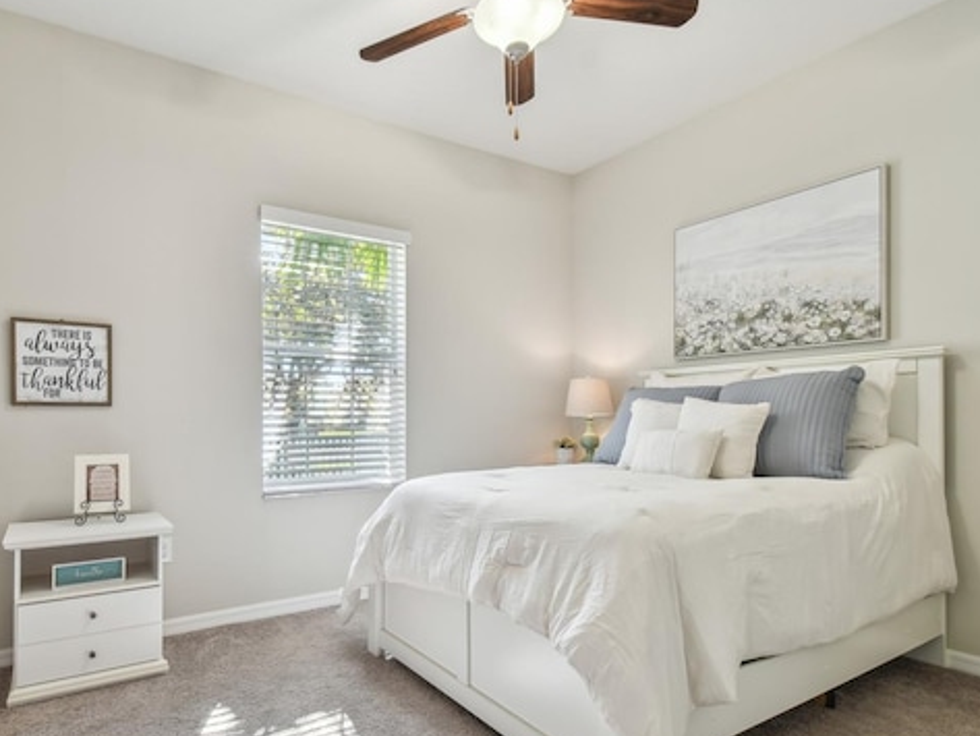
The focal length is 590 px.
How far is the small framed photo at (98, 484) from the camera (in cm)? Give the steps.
Edge pixels: (85, 454), (85, 522)
Physical span ≈ 28.4 cm
Span in pixels = 522 − 454 = 68 px
Depth = focal length × physical span / span in pixels = 590 × 28.4 / 68 = 246.4 cm
